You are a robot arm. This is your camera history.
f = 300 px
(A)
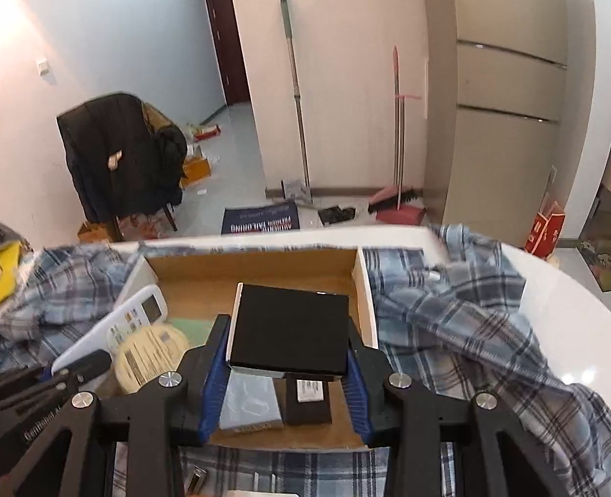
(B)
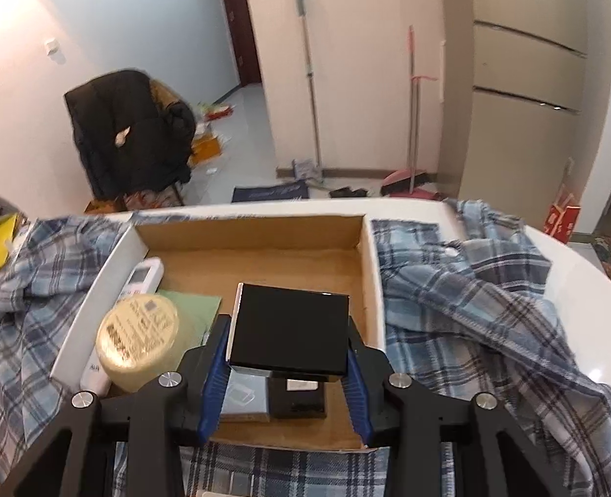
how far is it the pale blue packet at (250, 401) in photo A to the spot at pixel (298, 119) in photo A 1.49 metres
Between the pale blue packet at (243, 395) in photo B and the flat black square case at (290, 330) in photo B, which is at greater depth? the pale blue packet
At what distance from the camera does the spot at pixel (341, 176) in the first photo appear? 1.69 metres
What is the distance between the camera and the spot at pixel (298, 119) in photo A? 1.47 metres
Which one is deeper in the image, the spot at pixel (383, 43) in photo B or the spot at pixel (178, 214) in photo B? the spot at pixel (383, 43) in photo B
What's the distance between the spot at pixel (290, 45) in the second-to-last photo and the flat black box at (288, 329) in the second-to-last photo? 1.52 metres
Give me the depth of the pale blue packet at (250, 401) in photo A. 0.21 metres
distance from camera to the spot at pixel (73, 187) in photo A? 1.54 metres
